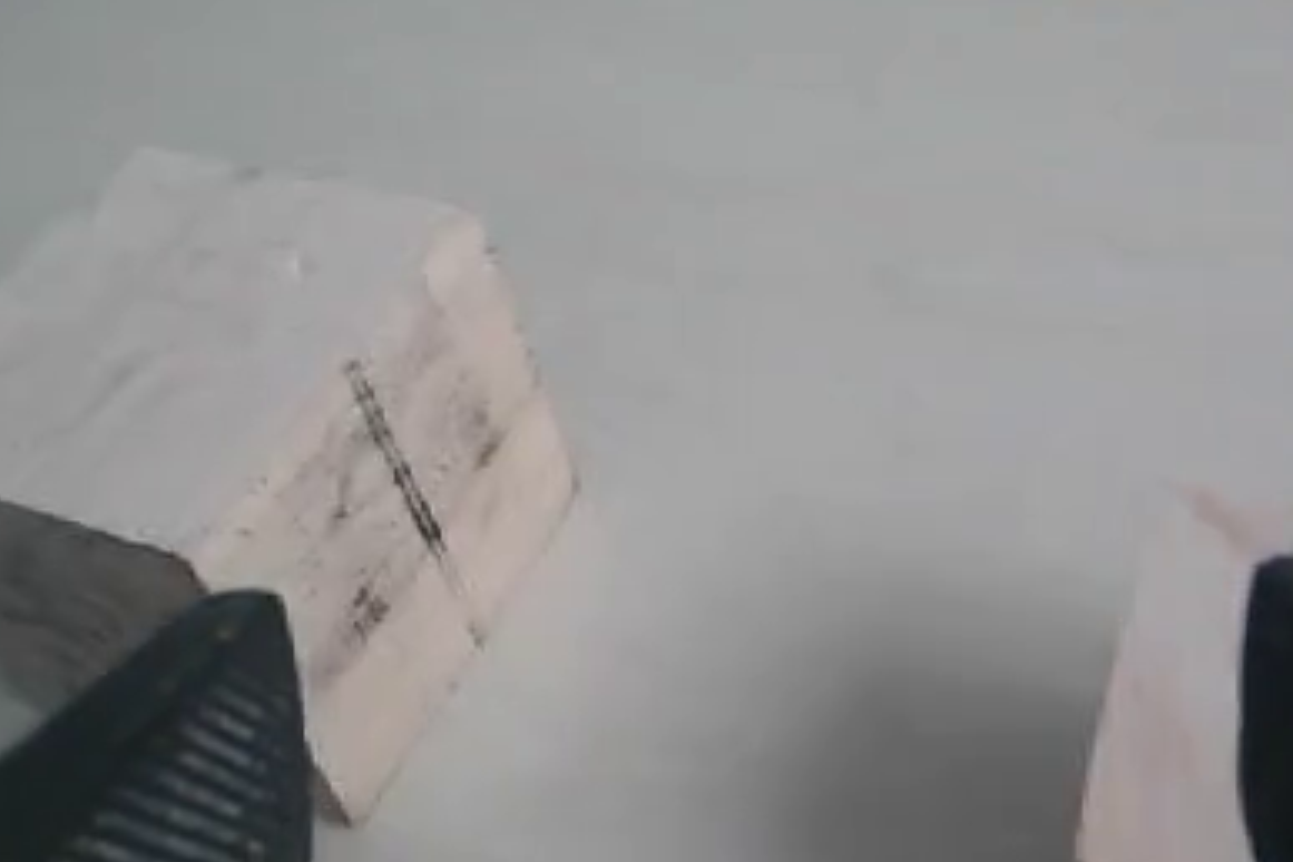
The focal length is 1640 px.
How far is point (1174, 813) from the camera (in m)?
0.199
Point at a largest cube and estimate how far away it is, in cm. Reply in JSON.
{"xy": [238, 382], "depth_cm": 26.3}
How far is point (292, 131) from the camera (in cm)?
45.6
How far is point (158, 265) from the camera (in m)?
0.291
